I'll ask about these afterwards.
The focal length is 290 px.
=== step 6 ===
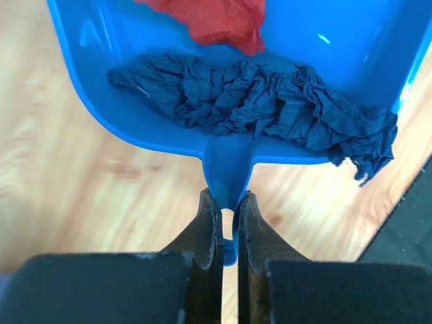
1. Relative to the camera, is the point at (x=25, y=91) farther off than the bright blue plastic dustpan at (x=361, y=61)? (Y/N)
Y
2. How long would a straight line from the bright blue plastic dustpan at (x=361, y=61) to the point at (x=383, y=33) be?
roughly 1 centimetre
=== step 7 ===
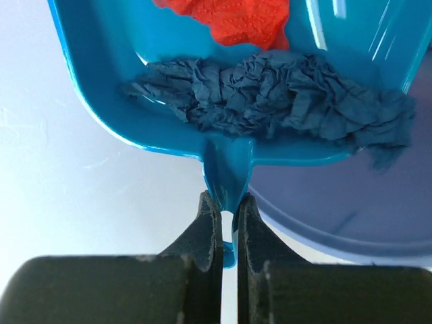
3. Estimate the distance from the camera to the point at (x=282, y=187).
roughly 21 centimetres
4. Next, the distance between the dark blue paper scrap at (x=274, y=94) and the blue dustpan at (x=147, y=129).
roughly 5 centimetres
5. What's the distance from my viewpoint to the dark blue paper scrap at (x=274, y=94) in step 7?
roughly 12 centimetres
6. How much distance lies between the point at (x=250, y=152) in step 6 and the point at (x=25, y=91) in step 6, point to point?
roughly 26 centimetres
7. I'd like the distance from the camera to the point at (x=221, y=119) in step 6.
roughly 13 centimetres
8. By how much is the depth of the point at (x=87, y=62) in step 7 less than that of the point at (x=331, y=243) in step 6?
22 centimetres
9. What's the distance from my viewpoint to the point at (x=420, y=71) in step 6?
roughly 28 centimetres
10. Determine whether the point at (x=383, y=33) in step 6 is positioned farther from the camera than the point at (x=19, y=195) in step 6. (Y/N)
N
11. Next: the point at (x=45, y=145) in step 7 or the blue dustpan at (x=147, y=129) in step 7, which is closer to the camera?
the blue dustpan at (x=147, y=129) in step 7
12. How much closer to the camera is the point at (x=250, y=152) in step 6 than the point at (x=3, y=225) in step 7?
9 centimetres
